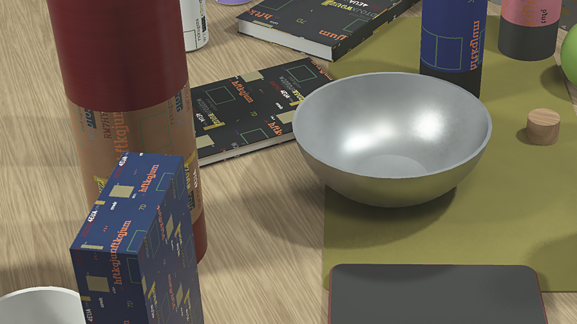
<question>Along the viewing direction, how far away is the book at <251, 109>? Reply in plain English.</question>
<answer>The depth is 91.3 cm.</answer>
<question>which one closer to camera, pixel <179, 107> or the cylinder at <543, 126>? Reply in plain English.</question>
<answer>Pixel <179, 107> is the nearer one.</answer>
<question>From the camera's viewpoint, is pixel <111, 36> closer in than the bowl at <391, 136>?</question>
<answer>Yes.</answer>
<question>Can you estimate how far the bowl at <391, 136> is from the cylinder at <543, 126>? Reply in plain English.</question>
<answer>roughly 13.5 cm</answer>
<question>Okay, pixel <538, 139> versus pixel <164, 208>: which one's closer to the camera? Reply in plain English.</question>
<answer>Pixel <164, 208> is closer to the camera.</answer>
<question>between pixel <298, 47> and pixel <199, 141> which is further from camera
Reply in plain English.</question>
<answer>Pixel <298, 47>, I'd say.</answer>
